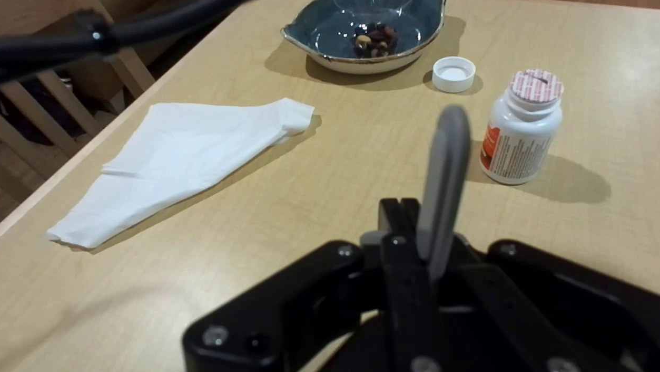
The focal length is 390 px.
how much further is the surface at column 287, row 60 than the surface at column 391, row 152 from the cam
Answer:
~11.9cm.
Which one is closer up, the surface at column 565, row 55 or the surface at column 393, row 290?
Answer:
The surface at column 393, row 290.
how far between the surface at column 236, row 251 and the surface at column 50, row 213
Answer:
~20.1cm.
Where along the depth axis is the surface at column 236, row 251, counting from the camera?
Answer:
~33.0cm.
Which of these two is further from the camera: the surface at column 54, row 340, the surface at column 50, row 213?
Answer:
The surface at column 50, row 213.
